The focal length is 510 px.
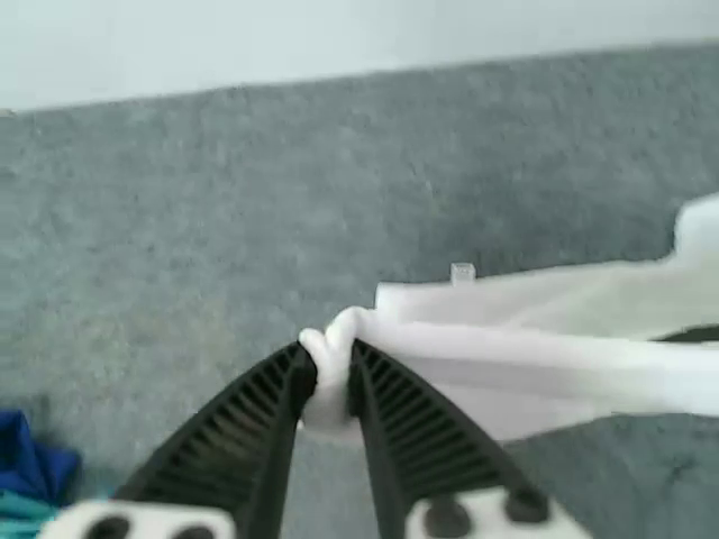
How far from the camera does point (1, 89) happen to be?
37.0 cm

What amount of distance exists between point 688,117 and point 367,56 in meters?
0.227

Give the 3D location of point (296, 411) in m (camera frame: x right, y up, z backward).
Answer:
(-0.014, -0.031, -0.113)

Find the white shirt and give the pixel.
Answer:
[540, 337]

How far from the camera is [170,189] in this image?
357 mm

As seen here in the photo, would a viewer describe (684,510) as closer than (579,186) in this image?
Yes

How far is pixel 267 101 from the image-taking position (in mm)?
373

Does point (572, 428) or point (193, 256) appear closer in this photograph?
point (572, 428)

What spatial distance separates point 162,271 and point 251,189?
0.267 feet

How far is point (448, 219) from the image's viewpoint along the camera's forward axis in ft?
1.111

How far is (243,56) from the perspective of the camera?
358mm

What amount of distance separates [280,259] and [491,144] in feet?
0.545

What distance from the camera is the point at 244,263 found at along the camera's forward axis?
338 millimetres

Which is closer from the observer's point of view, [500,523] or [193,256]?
[500,523]

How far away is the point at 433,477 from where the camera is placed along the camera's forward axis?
0.280ft

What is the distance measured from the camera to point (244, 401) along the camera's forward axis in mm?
103

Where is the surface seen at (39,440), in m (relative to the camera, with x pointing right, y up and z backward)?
(-0.195, -0.104, -0.312)

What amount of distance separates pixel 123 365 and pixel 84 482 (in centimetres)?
7.0
